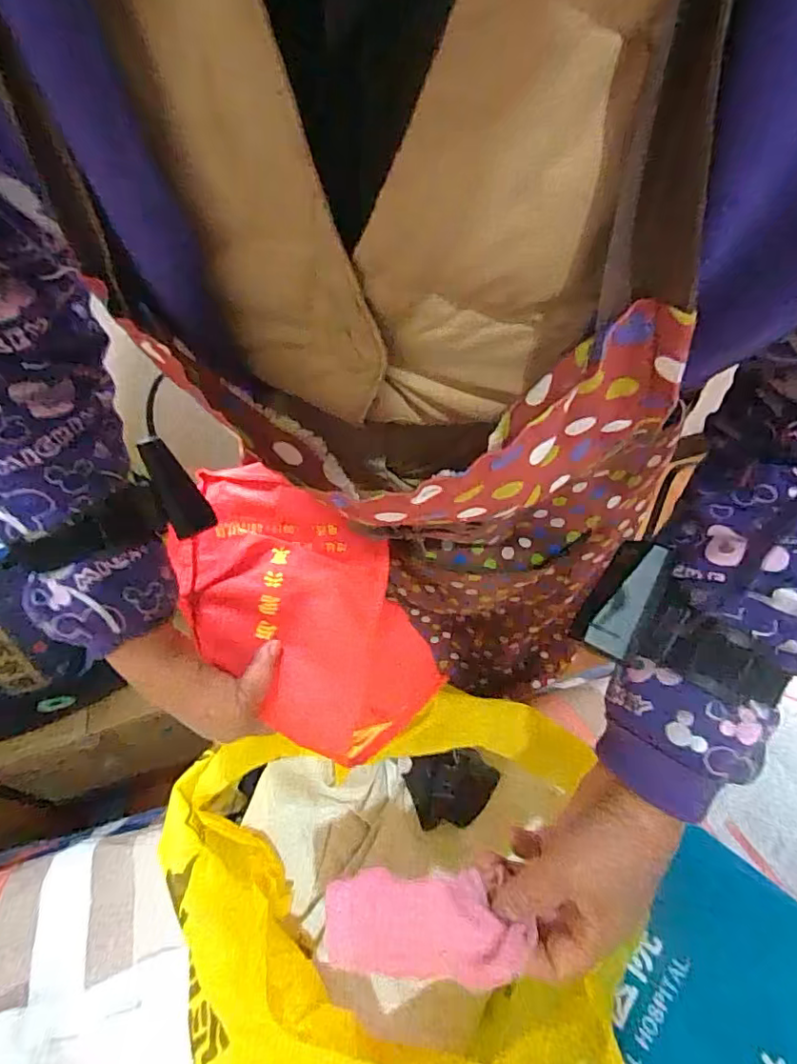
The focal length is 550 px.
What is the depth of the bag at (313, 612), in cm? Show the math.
Endpoints: (198, 476), (420, 712)
Actual size: about 23.4 cm
Size in the image = sqrt((420 - 198)^2 + (712 - 476)^2) = 324 px
Distance from the camera = focal length * actual size / size in the image = 550 * 23.4 / 324 = 39.7 cm
